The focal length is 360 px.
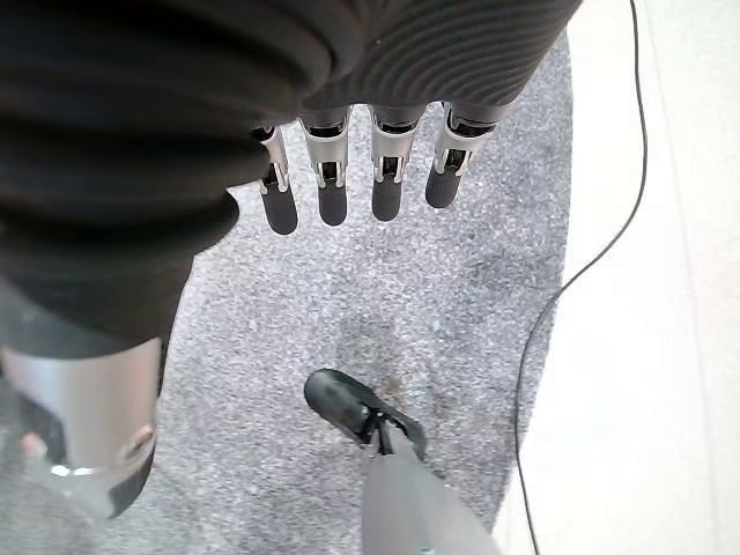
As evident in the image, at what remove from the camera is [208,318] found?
589mm

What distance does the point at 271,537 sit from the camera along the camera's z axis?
21.35 inches

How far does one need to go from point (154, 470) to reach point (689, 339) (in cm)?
87.2

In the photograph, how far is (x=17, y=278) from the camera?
0.039m

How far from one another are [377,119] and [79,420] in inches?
5.11

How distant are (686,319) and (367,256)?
0.536 metres

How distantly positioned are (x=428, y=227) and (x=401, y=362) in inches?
9.00

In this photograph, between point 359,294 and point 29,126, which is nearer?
point 29,126

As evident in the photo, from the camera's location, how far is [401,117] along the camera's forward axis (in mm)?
129

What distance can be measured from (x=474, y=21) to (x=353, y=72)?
2.7cm

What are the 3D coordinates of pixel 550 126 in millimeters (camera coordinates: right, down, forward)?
(344, -295, 648)

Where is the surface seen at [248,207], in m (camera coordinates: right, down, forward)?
(-0.178, -0.147, 0.617)

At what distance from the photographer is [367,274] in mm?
602

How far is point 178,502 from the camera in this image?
1.793ft

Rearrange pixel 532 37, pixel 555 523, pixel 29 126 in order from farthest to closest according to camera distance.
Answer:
pixel 555 523, pixel 532 37, pixel 29 126

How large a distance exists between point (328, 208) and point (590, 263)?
1.955 feet

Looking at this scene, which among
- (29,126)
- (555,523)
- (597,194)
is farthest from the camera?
(597,194)

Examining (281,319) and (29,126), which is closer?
(29,126)

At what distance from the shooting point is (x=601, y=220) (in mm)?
631

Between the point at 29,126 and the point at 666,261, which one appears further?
the point at 666,261

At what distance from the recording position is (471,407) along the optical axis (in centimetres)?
57.1

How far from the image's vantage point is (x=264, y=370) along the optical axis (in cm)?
57.8

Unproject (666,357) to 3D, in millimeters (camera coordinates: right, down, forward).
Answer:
(504, 102, 596)
